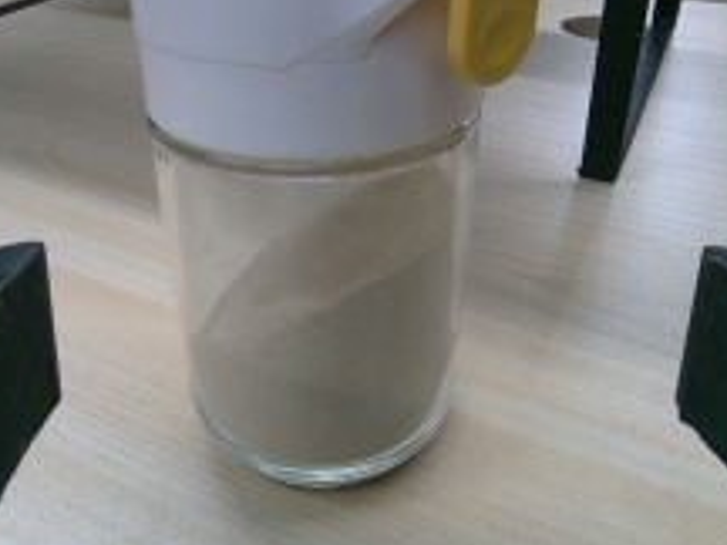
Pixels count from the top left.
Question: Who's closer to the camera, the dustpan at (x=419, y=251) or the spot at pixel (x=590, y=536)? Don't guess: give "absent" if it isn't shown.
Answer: absent

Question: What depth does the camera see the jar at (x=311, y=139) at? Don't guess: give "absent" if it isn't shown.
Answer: 150 millimeters

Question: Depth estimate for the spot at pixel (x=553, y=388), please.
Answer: 255 millimeters

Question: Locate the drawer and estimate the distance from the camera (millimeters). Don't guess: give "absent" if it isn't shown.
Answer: absent

